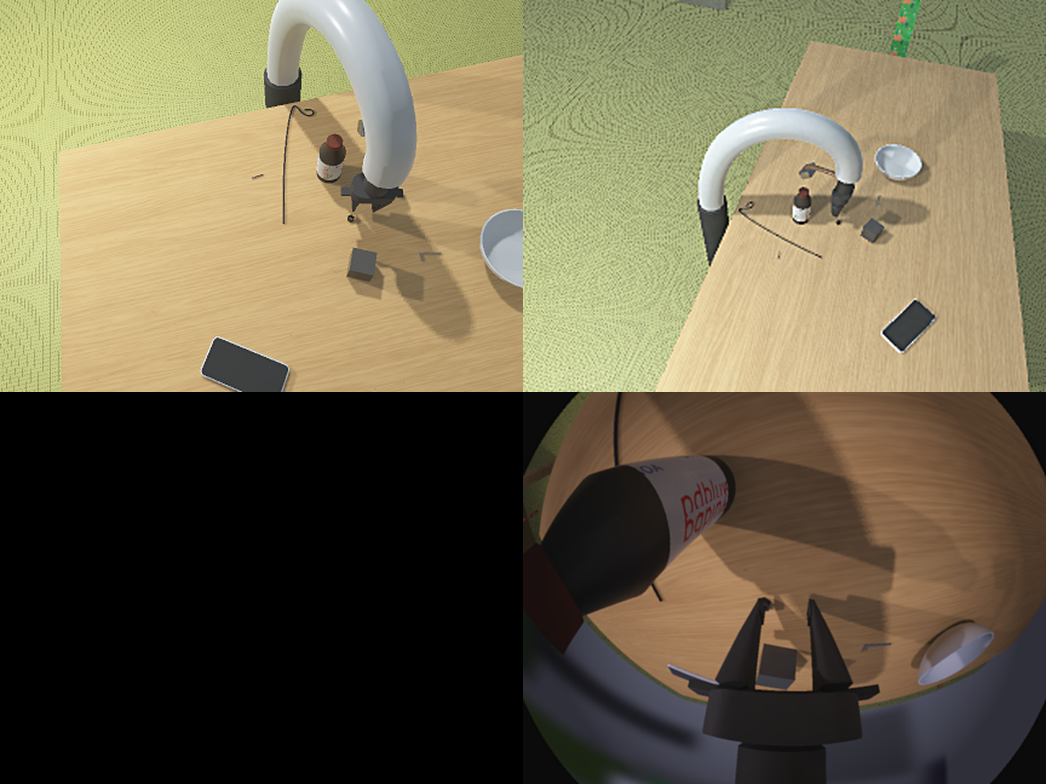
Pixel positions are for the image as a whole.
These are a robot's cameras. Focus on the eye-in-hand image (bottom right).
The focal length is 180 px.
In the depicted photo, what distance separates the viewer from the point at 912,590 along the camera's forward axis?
0.145m

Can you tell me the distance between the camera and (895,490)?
9.2 centimetres

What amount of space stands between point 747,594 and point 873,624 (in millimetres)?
142

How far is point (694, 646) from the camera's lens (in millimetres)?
247

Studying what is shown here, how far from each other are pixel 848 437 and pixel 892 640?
0.230 metres

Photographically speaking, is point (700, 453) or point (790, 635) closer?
point (700, 453)

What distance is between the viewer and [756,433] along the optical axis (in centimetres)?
7.8

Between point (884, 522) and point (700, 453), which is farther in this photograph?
point (884, 522)

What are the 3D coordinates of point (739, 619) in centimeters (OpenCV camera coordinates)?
(-4.9, 3.5, 18.9)

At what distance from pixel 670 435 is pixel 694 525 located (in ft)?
0.304

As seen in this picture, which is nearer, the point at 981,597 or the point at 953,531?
the point at 953,531

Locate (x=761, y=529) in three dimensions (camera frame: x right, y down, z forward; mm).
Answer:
(-17, -42, 122)

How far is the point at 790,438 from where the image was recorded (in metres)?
0.080

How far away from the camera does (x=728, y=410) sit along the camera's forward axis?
6.6 cm

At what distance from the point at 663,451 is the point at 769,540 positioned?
11.2 cm

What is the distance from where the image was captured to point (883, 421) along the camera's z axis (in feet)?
0.204

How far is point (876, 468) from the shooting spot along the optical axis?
0.281ft
